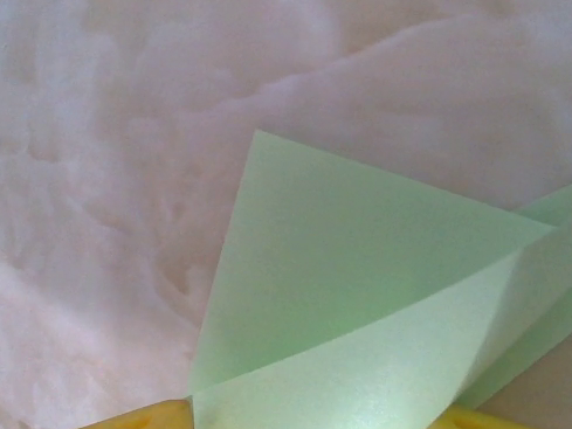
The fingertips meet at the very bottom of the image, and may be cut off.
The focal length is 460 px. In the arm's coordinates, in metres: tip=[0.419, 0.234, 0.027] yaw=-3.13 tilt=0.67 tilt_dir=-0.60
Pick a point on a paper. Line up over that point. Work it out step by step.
Paper: pixel (378, 297)
Spot straight below the gripper: (315, 414)
Offset right in the picture ≈ 0.012 m
Offset up in the picture ≈ 0.026 m
Picture right, in the arm's axes = (cos(yaw), sin(yaw)) = (cos(-3.13), sin(-3.13)) = (-1.000, -0.012)
Picture up, in the arm's axes = (-sin(yaw), cos(yaw)) = (0.012, -1.000)
Move = offset right * picture right + offset up * picture up = 0.012 * (-1.000, -0.012) + 0.026 * (0.012, -1.000) = (-0.012, -0.026) m
Target = tip + move = (0.419, 0.234) + (-0.012, -0.026) = (0.407, 0.208) m
Length of the move = sqrt((-0.012)^2 + (-0.026)^2) = 0.029 m
Lined up before the move (within 0.02 m)? 0.029 >= 0.02, so no
